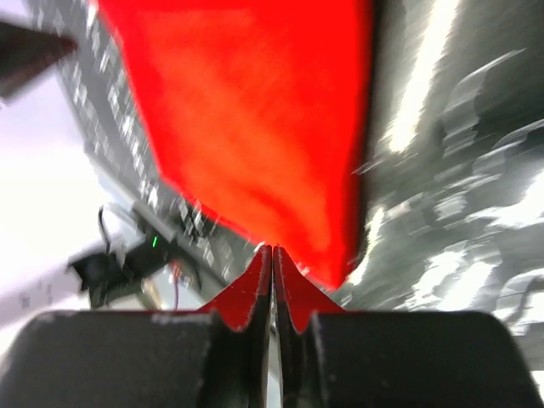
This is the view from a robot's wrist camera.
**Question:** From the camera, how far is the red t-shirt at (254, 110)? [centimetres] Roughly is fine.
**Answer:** Roughly 21 cm.

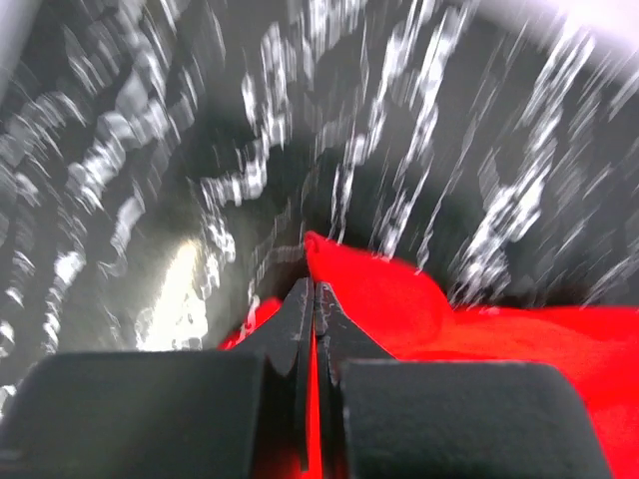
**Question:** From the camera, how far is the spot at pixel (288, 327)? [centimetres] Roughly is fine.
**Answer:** Roughly 10 cm.

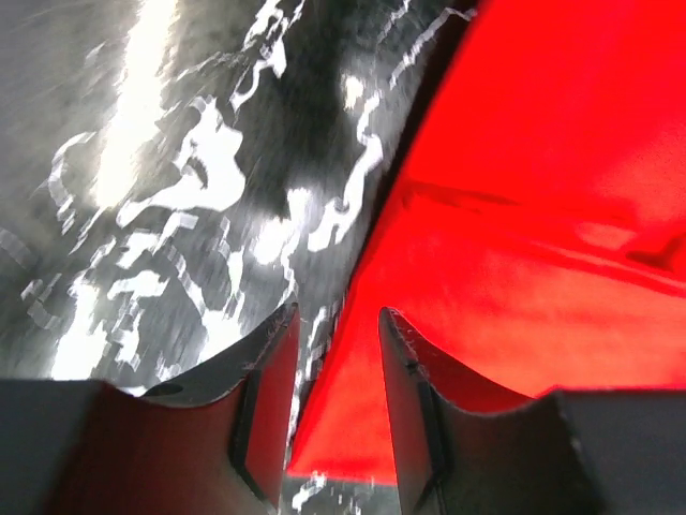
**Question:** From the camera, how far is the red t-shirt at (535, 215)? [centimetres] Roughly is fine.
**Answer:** Roughly 17 cm.

